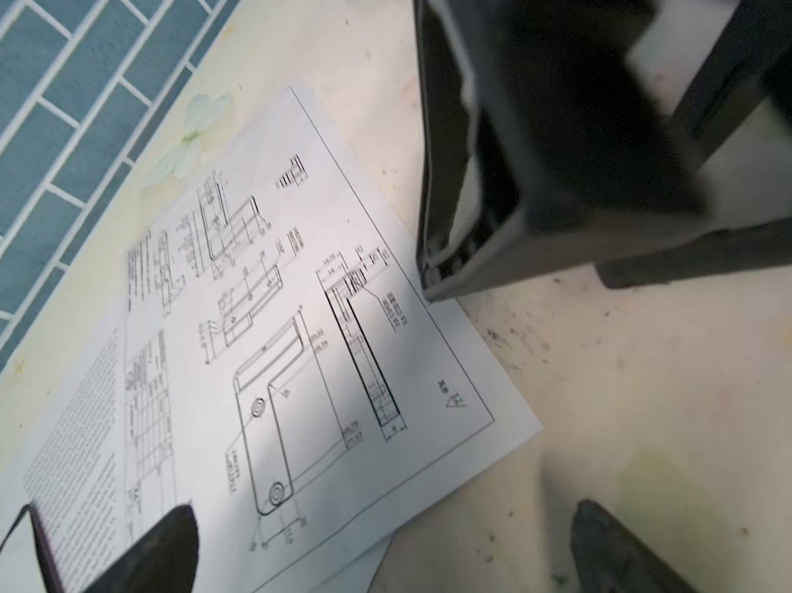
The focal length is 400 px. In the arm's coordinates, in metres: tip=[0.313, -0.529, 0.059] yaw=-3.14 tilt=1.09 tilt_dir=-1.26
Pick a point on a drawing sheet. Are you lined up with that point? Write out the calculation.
Drawing sheet: pixel (307, 331)
Going straight down, the gripper lands at: (446, 524)
Gap right in the picture ~ -0.062 m
Gap up in the picture ~ 0.076 m
Picture right, in the arm's axes = (cos(yaw), sin(yaw)) = (cos(-3.14), sin(-3.14)) = (-1.000, -0.002)
Picture up, in the arm's axes = (-sin(yaw), cos(yaw)) = (0.002, -1.000)
Move = gap right * picture right + gap up * picture up = -0.062 * (-1.000, -0.002) + 0.076 * (0.002, -1.000) = (0.062, -0.076) m
New position = tip + move = (0.313, -0.529) + (0.062, -0.076) = (0.375, -0.605) m
Distance to move = sqrt(0.062**2 + (-0.076)**2) = 0.098 m
Lined up (within 0.02 m)? 0.098 >= 0.02, so no
